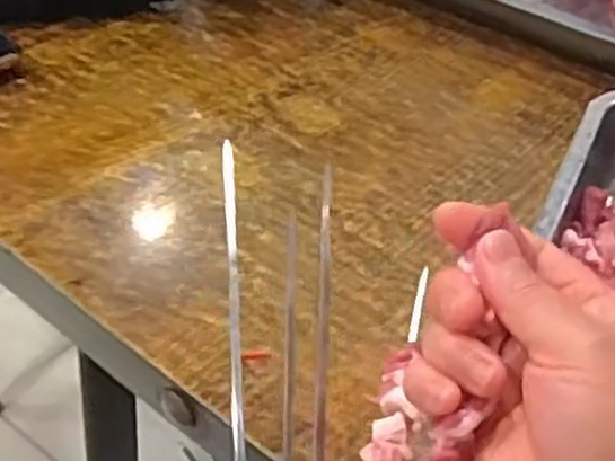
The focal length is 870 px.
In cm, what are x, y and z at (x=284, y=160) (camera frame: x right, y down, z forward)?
(-1.4, -4.6, 58.7)

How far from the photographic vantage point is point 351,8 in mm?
746

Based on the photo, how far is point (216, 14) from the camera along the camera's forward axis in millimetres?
741

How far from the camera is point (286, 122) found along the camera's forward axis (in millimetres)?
620

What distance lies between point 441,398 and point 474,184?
30.2 cm

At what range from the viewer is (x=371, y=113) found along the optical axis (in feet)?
2.050

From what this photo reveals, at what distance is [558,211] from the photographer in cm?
46.0

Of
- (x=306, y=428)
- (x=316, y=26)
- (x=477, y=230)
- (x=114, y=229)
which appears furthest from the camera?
(x=316, y=26)

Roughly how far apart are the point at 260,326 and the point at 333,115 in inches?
8.11

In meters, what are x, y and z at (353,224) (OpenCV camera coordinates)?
(0.029, -0.003, 0.531)

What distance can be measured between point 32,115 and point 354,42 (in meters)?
0.248

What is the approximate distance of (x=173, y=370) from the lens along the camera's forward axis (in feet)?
1.477

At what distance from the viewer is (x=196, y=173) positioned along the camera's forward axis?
57.7 cm

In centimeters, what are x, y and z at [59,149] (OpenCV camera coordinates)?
(-16.1, -5.3, 60.4)

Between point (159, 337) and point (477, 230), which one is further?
point (159, 337)

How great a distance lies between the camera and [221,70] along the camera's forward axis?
671 millimetres

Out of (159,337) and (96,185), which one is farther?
(96,185)

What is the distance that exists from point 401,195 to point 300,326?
12.7 cm

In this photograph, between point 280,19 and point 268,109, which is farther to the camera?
point 280,19

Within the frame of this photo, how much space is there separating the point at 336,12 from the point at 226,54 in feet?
0.368

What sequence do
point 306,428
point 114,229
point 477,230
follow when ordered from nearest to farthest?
point 477,230 → point 306,428 → point 114,229

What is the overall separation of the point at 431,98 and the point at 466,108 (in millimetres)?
28

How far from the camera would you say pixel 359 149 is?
0.591m
